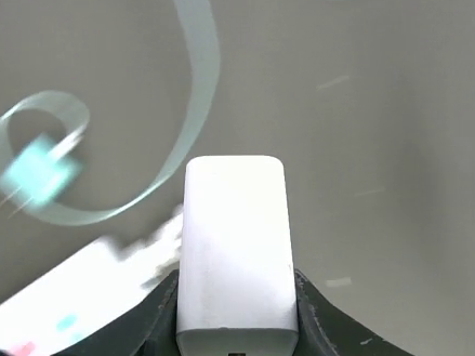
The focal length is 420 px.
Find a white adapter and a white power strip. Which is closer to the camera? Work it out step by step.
White adapter: pixel (237, 332), depth ~ 10.0 cm
White power strip: pixel (97, 284), depth ~ 35.1 cm
Compare the depths: 10.0 < 35.1
Closer: white adapter
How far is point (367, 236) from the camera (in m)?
0.402
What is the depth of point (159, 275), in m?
0.356
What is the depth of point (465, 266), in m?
0.414
